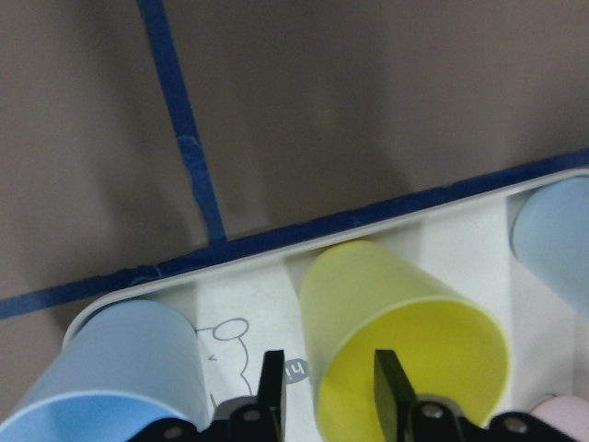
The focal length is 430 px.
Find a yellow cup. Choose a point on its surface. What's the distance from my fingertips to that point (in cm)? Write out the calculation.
Where the fingertips would meet: pixel (330, 375), depth ≈ 16.0 cm
Yellow cup: pixel (366, 301), depth ≈ 15.5 cm
Ahead = object depth − fingertip depth = 15.5 − 16.0 = -0.5 cm
Right of the fingertips ≈ 1.3 cm
Down from the fingertips ≈ -2.9 cm
Total distance = √(ahead² + right² + down²) = √((-0.5)² + 1.3² + (-2.9)²) = 3.2 cm
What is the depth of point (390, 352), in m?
0.146
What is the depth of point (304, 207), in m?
0.216
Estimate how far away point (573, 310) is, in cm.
26.9
